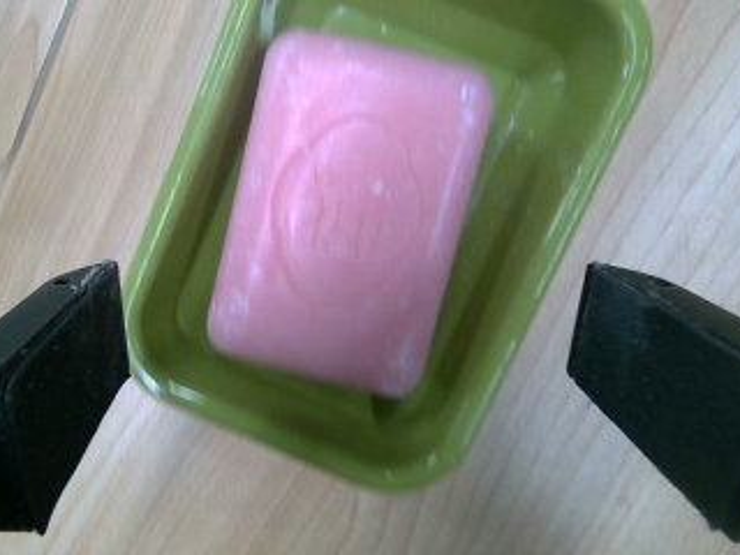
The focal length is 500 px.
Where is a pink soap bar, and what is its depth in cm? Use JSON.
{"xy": [373, 114], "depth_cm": 10.3}
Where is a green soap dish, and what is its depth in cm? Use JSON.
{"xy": [560, 52], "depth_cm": 12.5}
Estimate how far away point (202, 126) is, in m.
0.115
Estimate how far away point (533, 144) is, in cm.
13.1
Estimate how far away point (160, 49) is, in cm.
14.9
